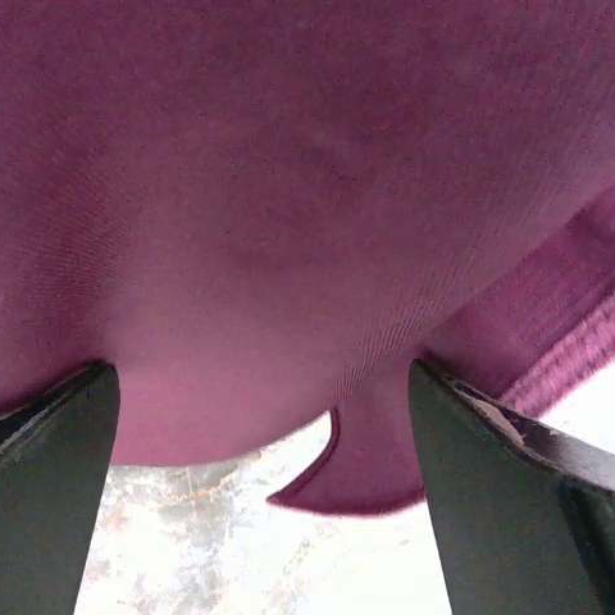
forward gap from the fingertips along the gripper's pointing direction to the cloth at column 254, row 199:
11 millimeters
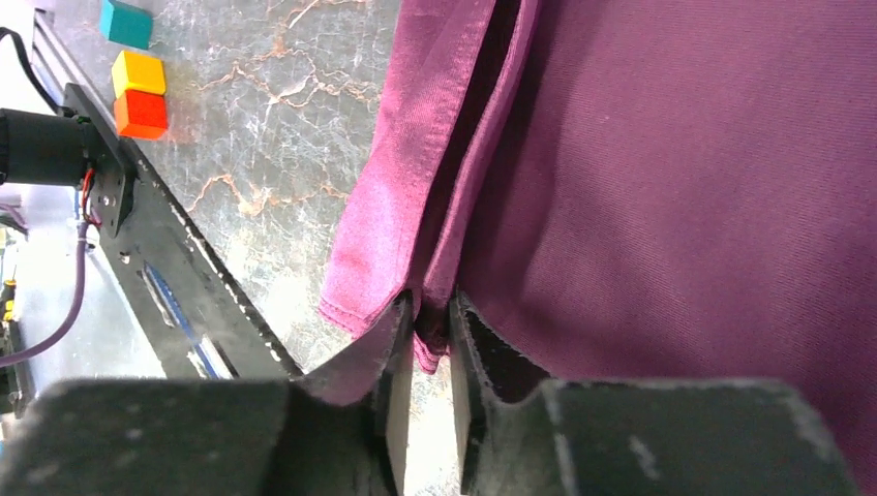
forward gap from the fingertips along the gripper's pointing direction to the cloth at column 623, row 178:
15 millimeters
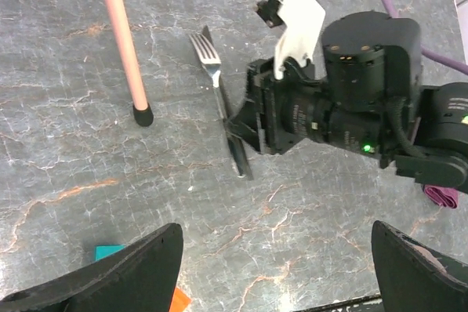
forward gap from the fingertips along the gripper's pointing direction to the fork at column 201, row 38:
346 millimeters
